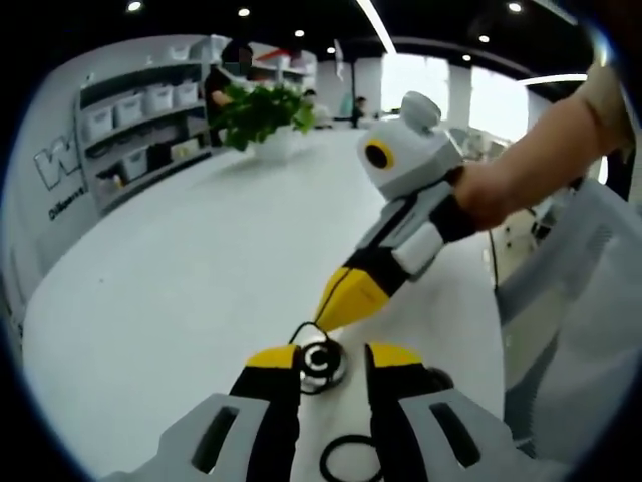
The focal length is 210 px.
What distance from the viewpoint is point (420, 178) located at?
14.4 cm

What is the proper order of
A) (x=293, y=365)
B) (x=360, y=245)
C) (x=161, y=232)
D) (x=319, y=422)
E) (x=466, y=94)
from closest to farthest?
(x=293, y=365), (x=319, y=422), (x=360, y=245), (x=161, y=232), (x=466, y=94)

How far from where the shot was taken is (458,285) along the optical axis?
0.689ft

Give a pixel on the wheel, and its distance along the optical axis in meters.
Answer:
(319, 369), 0.133 meters

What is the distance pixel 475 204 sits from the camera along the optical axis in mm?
138

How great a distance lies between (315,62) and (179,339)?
508.4 centimetres

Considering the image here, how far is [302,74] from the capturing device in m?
3.035

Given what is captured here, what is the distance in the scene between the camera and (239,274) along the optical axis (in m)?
0.244

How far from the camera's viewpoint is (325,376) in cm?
12.9

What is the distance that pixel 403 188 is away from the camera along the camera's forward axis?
0.540 feet

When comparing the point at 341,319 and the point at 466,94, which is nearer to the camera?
the point at 341,319

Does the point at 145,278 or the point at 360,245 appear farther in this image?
the point at 145,278

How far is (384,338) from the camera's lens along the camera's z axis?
0.170 meters

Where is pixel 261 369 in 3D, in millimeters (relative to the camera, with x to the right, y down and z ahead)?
(-30, 55, 81)

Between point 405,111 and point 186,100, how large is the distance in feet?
7.647

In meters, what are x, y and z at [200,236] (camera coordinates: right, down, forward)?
(-0.222, -0.017, 0.322)

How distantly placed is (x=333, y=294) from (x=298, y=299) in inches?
3.40

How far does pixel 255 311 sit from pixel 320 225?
17.1 cm
